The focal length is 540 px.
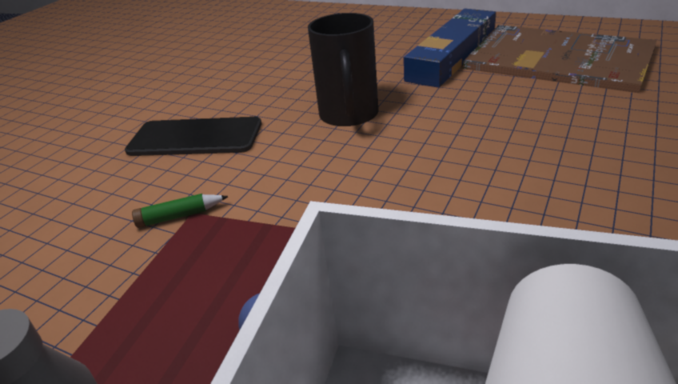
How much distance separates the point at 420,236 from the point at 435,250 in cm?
1.2

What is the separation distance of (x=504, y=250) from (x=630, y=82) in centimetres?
45.3

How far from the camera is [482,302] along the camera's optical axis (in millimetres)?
304

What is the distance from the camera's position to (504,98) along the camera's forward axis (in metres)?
0.641

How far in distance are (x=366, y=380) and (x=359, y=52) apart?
35.5 centimetres

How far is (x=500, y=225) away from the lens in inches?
10.80

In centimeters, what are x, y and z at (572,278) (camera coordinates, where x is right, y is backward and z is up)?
(10.0, -23.1, -3.7)

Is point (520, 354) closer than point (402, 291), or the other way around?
point (520, 354)

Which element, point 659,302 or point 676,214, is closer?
point 659,302

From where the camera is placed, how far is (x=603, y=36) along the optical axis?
2.417 feet

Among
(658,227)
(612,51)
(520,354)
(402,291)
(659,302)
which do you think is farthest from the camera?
(612,51)

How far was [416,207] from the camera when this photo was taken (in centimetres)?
48.7

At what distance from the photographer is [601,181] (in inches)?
19.41

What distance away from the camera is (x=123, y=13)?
1.090 meters

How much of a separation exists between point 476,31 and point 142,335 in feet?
1.900

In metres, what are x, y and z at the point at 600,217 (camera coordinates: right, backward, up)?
(0.221, -0.453, -0.021)

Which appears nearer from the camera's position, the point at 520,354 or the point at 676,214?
the point at 520,354

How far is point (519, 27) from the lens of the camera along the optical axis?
2.600 ft

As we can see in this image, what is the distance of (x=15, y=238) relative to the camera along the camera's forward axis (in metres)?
0.507

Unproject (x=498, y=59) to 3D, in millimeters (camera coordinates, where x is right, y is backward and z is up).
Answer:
(211, -707, 175)

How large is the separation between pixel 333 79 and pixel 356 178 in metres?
0.126

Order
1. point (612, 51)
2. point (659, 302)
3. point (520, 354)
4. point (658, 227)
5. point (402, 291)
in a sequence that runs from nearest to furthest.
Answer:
point (520, 354) < point (659, 302) < point (402, 291) < point (658, 227) < point (612, 51)

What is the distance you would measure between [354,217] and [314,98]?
421 millimetres
